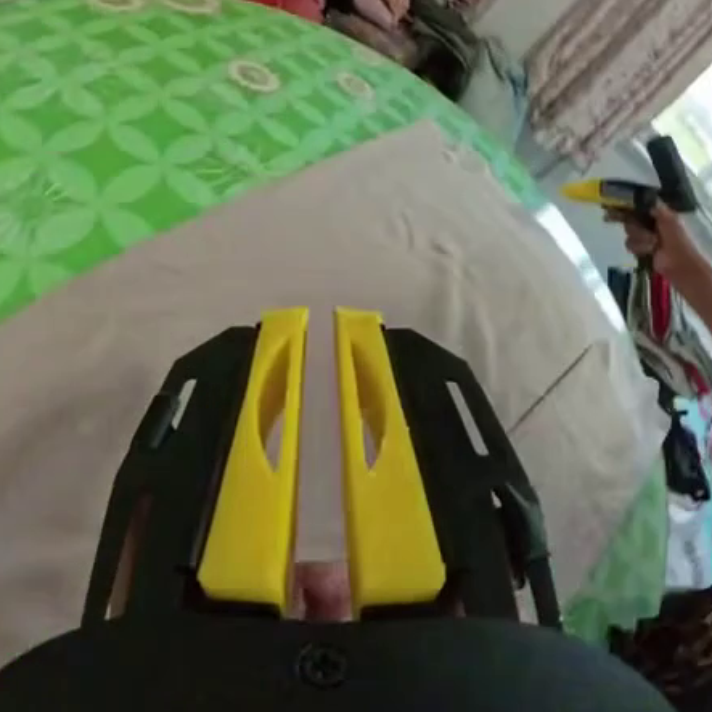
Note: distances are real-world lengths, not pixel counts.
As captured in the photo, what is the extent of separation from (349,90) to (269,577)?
0.70 meters

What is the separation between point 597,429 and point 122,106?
2.233ft

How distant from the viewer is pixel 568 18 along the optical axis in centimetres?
148.5

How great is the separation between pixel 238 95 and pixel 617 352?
0.68m

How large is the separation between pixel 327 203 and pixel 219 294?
0.587 feet

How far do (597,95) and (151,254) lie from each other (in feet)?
6.70

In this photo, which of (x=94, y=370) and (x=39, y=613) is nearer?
(x=39, y=613)

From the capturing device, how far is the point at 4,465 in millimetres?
222

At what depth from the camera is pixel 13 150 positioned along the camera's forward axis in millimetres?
298

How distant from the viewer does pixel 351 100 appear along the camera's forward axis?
0.60 metres

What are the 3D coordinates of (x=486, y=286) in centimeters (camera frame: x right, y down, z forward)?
(16.1, -8.3, 54.2)

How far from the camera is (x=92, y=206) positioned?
322 mm

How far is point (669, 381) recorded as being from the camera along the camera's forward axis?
1.34 m

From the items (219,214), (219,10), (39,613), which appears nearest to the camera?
(39,613)

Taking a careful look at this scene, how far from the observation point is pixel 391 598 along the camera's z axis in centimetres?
6.4

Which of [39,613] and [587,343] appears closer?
[39,613]

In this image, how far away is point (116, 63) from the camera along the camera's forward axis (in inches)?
15.77

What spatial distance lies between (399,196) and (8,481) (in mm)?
501

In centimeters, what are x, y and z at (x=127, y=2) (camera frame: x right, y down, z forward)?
(-31.5, -50.3, 46.3)

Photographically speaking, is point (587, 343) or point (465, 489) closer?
point (465, 489)

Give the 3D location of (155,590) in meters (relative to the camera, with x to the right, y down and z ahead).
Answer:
(-0.030, 0.037, 0.060)

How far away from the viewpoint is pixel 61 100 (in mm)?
343

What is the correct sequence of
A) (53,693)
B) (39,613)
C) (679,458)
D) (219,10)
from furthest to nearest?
(679,458), (219,10), (39,613), (53,693)
